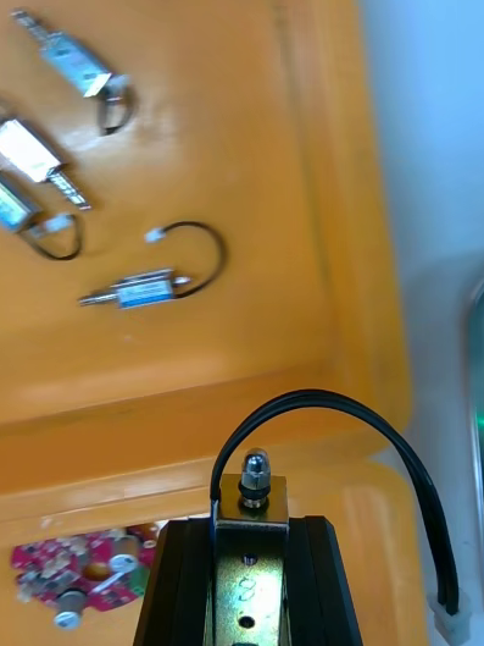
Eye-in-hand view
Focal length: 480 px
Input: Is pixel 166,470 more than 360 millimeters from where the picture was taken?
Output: no
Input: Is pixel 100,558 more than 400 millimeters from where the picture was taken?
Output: no
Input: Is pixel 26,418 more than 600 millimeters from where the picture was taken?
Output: no
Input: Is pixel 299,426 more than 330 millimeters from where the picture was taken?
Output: no
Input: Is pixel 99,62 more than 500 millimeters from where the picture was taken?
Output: no
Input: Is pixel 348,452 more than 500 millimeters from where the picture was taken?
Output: no
